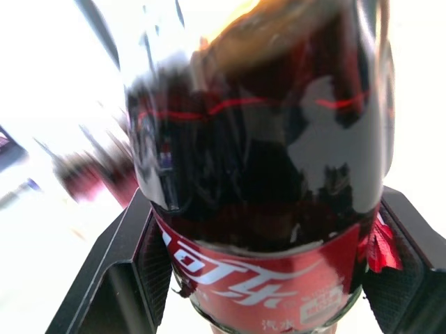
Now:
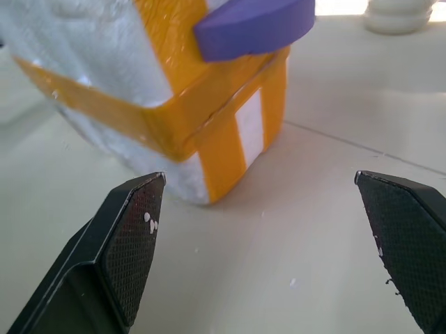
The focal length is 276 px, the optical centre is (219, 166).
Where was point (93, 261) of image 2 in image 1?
on the gripper
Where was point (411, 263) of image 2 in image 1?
on the gripper
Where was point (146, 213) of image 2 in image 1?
on the gripper
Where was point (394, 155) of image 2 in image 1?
out of view
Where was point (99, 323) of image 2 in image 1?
on the gripper
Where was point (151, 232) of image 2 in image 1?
on the gripper
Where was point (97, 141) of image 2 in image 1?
hidden
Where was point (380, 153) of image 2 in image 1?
out of view
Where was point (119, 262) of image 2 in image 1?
on the gripper
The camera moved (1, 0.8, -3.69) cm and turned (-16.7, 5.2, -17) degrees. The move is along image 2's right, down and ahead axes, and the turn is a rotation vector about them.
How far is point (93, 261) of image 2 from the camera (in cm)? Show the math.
Same point in image 1: it moves with the camera, so can't triangulate
Depth ≈ 5.6 cm
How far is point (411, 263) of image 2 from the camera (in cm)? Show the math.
Same point in image 1: it moves with the camera, so can't triangulate
Depth ≈ 7.1 cm
